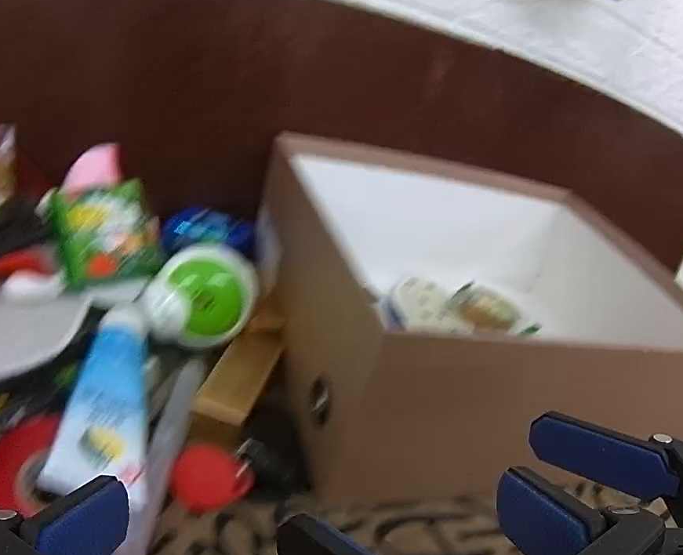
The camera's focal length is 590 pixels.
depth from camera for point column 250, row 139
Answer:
46.3 cm
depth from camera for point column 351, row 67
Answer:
45.9 cm
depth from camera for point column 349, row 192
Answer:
49.3 cm
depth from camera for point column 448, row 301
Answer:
52.7 cm
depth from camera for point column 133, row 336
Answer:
31.3 cm
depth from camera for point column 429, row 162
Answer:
50.3 cm
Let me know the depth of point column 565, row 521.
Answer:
10.1 cm
